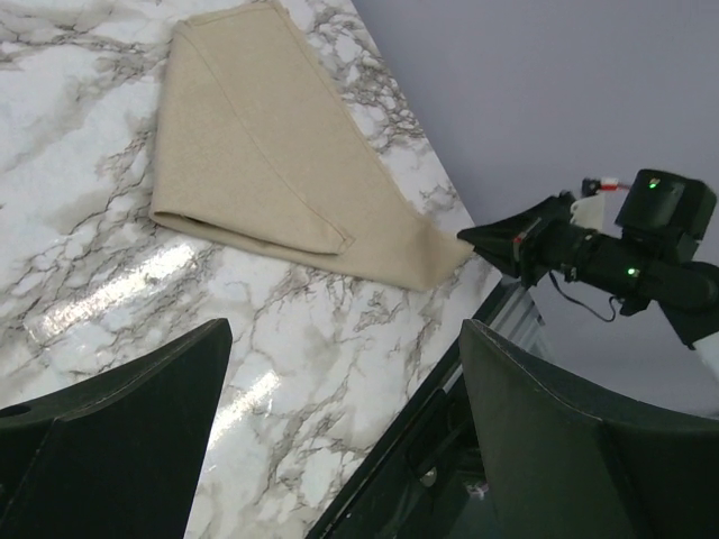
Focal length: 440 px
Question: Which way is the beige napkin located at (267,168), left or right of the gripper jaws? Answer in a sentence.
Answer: To line up with the beige napkin located at (267,168), the gripper must shift left.

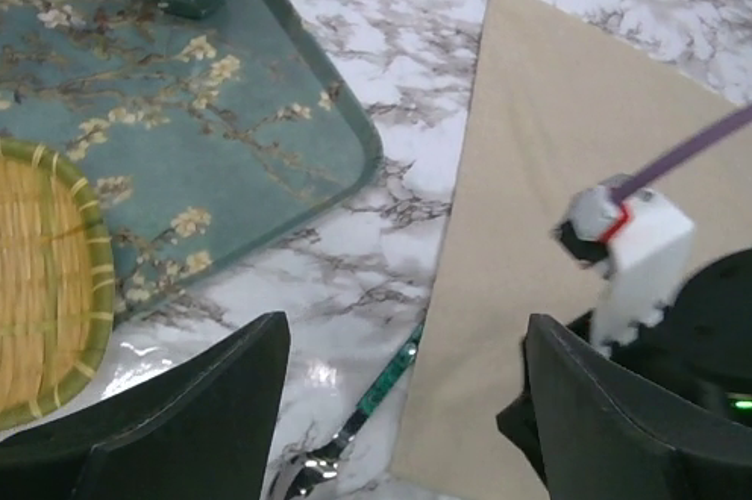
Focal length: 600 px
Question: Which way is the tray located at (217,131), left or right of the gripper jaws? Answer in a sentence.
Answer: To line up with the tray located at (217,131), the gripper must shift left.

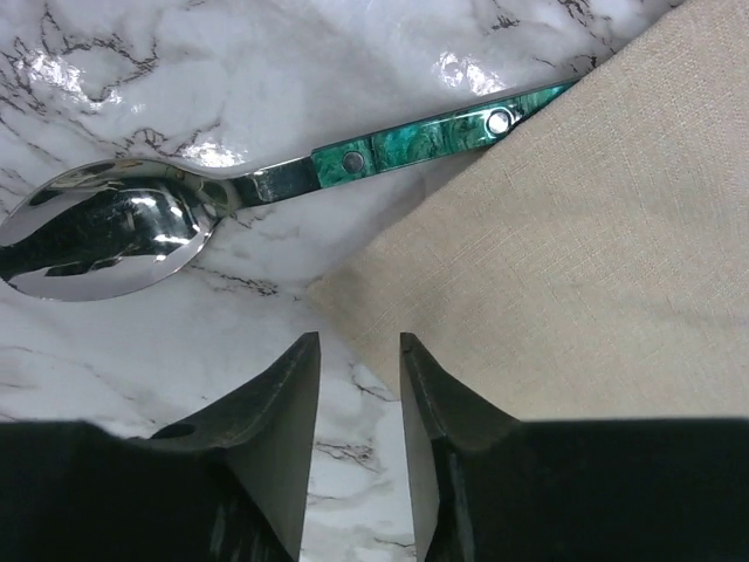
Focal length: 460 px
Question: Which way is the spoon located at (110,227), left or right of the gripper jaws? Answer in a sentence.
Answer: To line up with the spoon located at (110,227), the gripper must shift left.

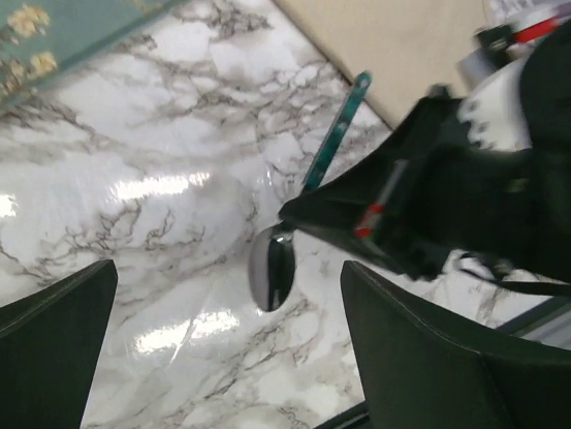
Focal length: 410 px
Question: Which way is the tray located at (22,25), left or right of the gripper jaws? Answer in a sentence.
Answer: To line up with the tray located at (22,25), the gripper must shift left.

